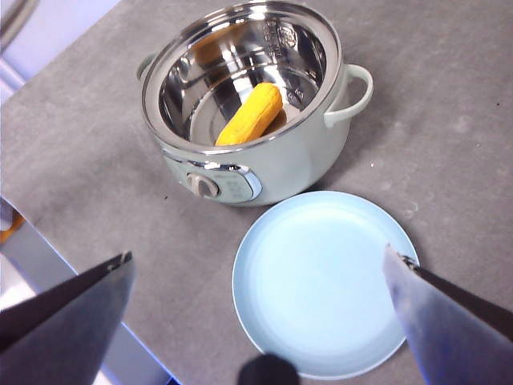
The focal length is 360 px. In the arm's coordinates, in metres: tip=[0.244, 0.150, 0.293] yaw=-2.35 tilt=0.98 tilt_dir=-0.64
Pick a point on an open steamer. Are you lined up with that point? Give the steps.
Open steamer: pixel (264, 160)
Spot straight below the gripper: (315, 369)
Offset right in the image: about -0.031 m
Offset up in the image: about 0.181 m
Image right, in the arm's axes = (cos(yaw), sin(yaw)) = (cos(-2.35), sin(-2.35)) = (-0.703, -0.711)
Image up, in the arm's axes = (-sin(yaw), cos(yaw)) = (0.711, -0.703)
Move = offset right * image right + offset up * image up = -0.031 * (-0.703, -0.711) + 0.181 * (0.711, -0.703) = (0.150, -0.105) m
Target = tip + move = (0.244, 0.150) + (0.150, -0.105) = (0.394, 0.045) m
Distance to move = sqrt(0.150^2 + (-0.105)^2) = 0.183 m
Lined up (within 0.02 m)? 0.183 >= 0.02, so no
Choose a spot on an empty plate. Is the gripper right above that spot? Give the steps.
Empty plate: pixel (321, 280)
Spot straight below the gripper: (315, 369)
Offset right in the image: about 0.013 m
Offset up in the image: about 0.089 m
Image right, in the arm's axes = (cos(yaw), sin(yaw)) = (cos(-2.35), sin(-2.35)) = (-0.703, -0.711)
Image up, in the arm's axes = (-sin(yaw), cos(yaw)) = (0.711, -0.703)
Move = offset right * image right + offset up * image up = 0.013 * (-0.703, -0.711) + 0.089 * (0.711, -0.703) = (0.054, -0.072) m
Target = tip + move = (0.244, 0.150) + (0.054, -0.072) = (0.298, 0.078) m
Distance to move = sqrt(0.054^2 + (-0.072)^2) = 0.090 m
Lined up (within 0.02 m)? 0.090 >= 0.02, so no
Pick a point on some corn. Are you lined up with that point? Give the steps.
Corn: pixel (250, 115)
Spot straight below the gripper: (315, 369)
Offset right in the image: about -0.051 m
Offset up in the image: about 0.270 m
Image right, in the arm's axes = (cos(yaw), sin(yaw)) = (cos(-2.35), sin(-2.35)) = (-0.703, -0.711)
Image up, in the arm's axes = (-sin(yaw), cos(yaw)) = (0.711, -0.703)
Move = offset right * image right + offset up * image up = -0.051 * (-0.703, -0.711) + 0.270 * (0.711, -0.703) = (0.228, -0.154) m
Target = tip + move = (0.244, 0.150) + (0.228, -0.154) = (0.472, -0.004) m
Distance to move = sqrt(0.228^2 + (-0.154)^2) = 0.275 m
Lined up (within 0.02 m)? 0.275 >= 0.02, so no
